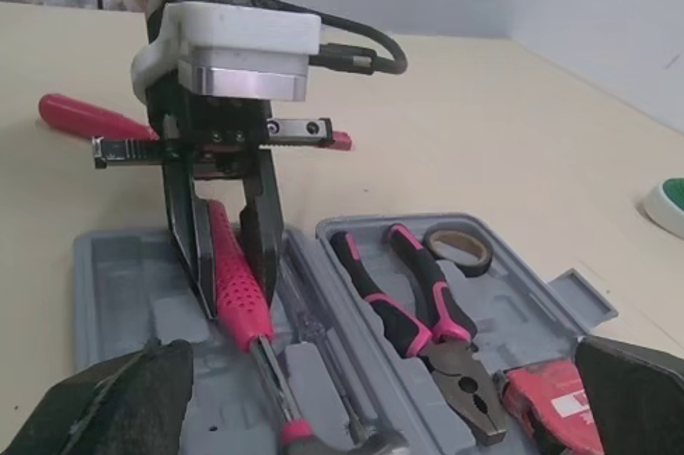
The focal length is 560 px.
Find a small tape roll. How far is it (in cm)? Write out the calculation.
Position in the image: (474, 247)
Opposite edges: (431, 231), (488, 266)
Span in pixels = sqrt((488 - 431)**2 + (266 - 231)**2) = 67 px
Actual span ~ 4.3 cm
Distance from the camera = focal length * actual span / span in pixels = 560 * 4.3 / 67 = 35.9 cm
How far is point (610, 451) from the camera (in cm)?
8.9
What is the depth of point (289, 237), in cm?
31.0
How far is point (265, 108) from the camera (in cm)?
23.9
